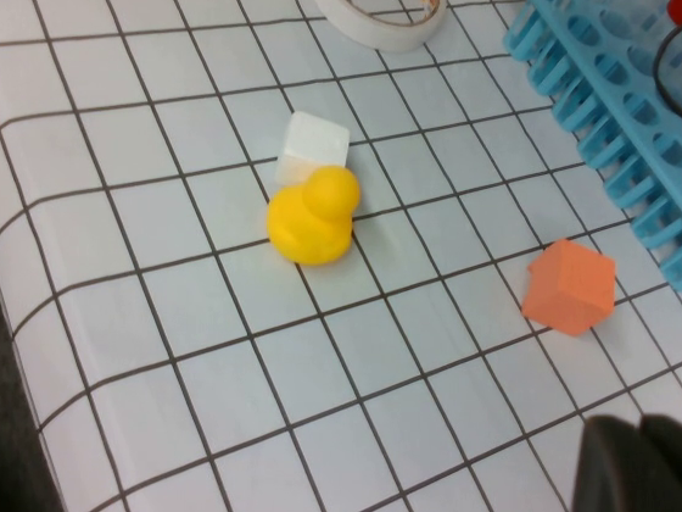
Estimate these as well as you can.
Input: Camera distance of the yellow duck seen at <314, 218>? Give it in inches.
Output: roughly 15.0 in
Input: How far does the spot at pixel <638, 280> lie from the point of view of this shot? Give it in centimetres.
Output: roughly 47.8 cm
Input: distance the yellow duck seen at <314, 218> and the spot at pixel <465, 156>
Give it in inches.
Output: roughly 5.4 in
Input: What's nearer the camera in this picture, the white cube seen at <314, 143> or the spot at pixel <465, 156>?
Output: the white cube seen at <314, 143>
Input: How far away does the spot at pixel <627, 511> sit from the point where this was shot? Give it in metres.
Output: roughly 0.085 m
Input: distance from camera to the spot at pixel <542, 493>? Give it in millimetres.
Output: roughly 382 mm
